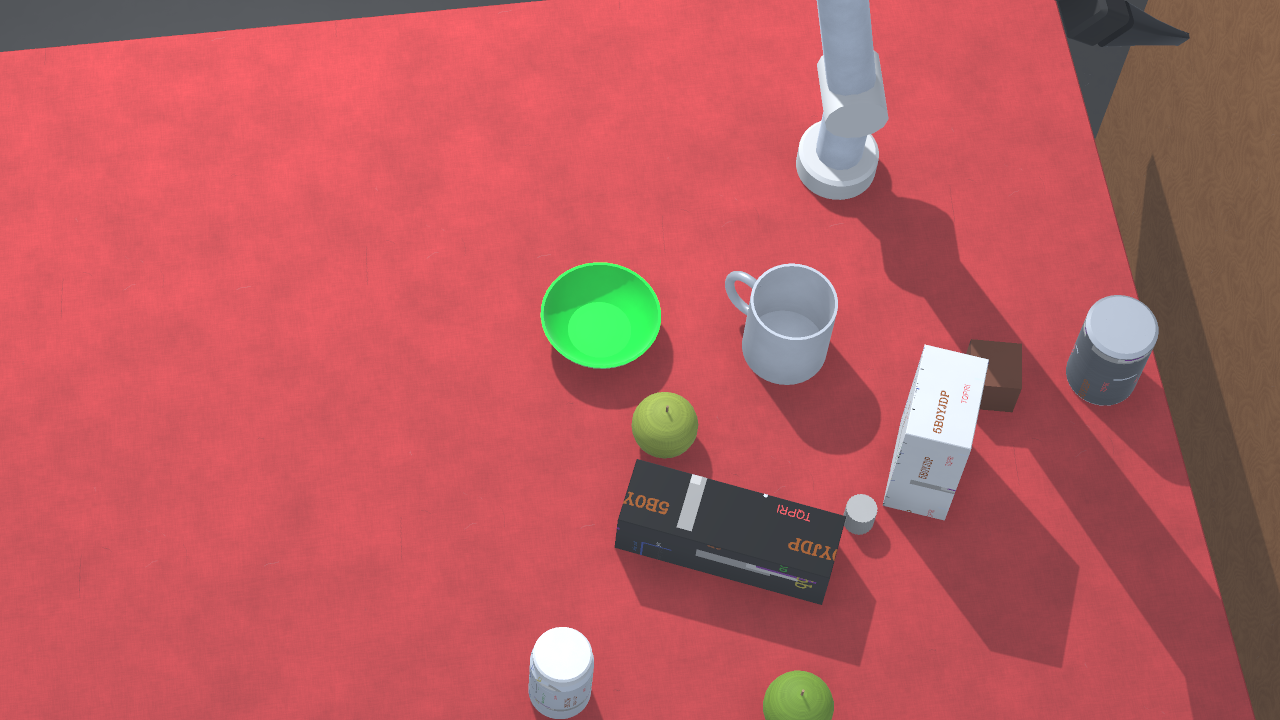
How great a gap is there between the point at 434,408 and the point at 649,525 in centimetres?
27.4

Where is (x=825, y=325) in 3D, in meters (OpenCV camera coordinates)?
(0.192, -0.036, 2.772)

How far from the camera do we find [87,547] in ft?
8.665

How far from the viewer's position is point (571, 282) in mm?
2786

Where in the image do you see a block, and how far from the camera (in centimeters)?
(999,373), 273.1 centimeters

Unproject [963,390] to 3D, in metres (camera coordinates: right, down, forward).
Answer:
(0.313, 0.029, 2.593)

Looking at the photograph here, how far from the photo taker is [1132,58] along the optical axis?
3275 millimetres

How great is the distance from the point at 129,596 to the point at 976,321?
917mm

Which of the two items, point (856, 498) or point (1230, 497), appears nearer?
point (856, 498)

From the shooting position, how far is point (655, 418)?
8.780ft

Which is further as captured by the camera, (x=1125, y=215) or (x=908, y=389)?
(x=1125, y=215)

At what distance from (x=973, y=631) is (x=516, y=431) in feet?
1.645

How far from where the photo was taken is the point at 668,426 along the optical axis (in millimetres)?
2674

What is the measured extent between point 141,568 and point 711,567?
0.560 metres

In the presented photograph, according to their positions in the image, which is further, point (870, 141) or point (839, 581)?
point (870, 141)

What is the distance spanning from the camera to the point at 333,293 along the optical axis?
2791mm

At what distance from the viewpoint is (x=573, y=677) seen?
2.501 meters

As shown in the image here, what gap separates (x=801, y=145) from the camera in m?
2.871
